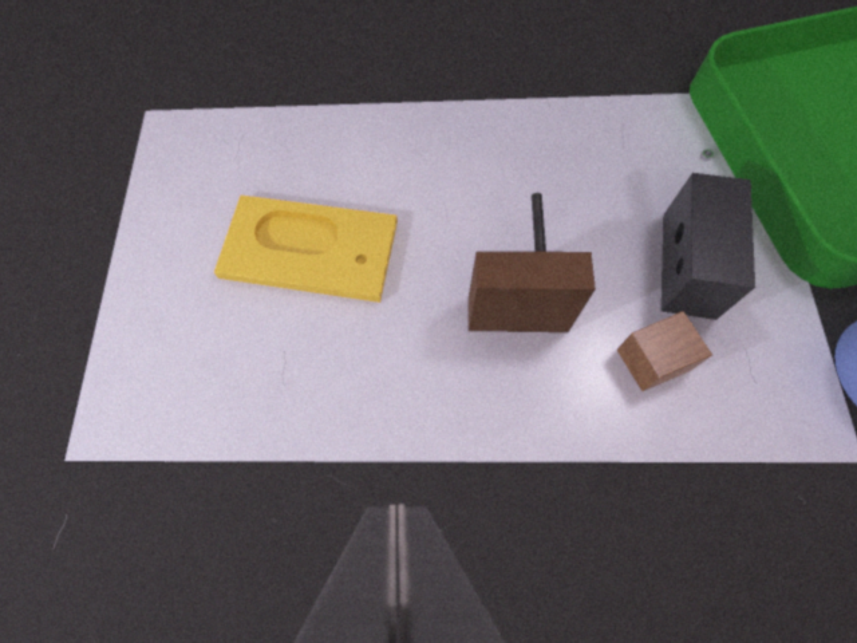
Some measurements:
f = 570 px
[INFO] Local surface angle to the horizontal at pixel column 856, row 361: 88°
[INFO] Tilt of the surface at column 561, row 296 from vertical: 0°
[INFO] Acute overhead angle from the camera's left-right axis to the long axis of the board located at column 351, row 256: 9°
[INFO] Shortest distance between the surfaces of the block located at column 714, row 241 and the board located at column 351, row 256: 9 inches
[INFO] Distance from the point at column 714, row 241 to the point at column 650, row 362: 4 inches
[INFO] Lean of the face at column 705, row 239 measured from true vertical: 90°
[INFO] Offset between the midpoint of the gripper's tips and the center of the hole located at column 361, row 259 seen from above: 9 inches
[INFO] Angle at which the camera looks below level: 67°
